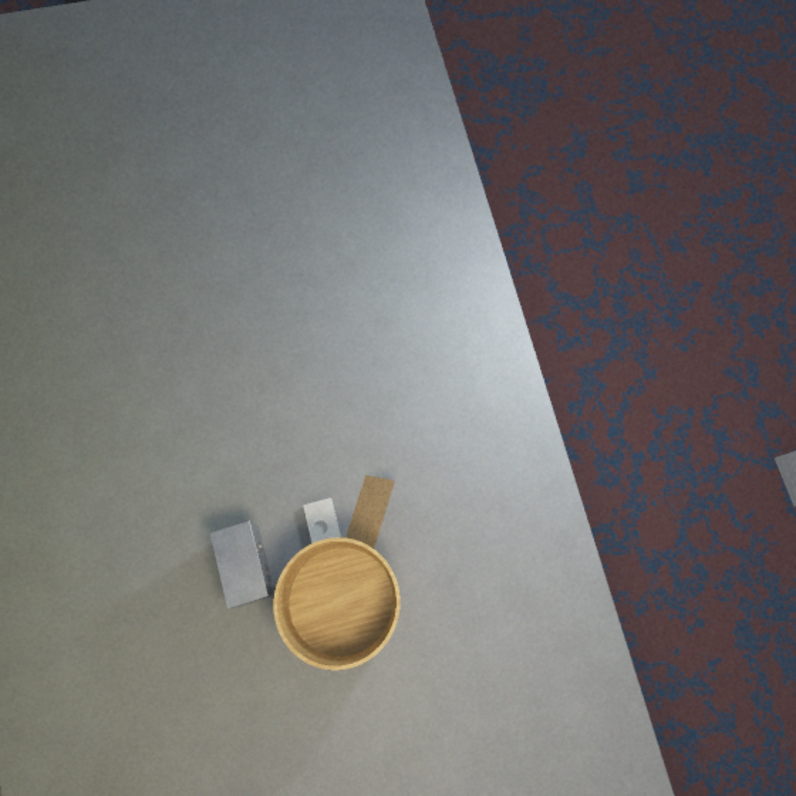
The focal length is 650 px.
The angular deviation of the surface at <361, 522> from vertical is 55°.
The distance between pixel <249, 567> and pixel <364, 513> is 192 millimetres.
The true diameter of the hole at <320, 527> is 23 millimetres.
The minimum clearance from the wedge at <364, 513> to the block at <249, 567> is 122 millimetres.
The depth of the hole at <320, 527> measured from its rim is 5 millimetres.
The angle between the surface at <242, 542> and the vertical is 90°.
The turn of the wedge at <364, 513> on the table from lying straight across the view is 73°.
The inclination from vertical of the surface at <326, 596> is 90°.
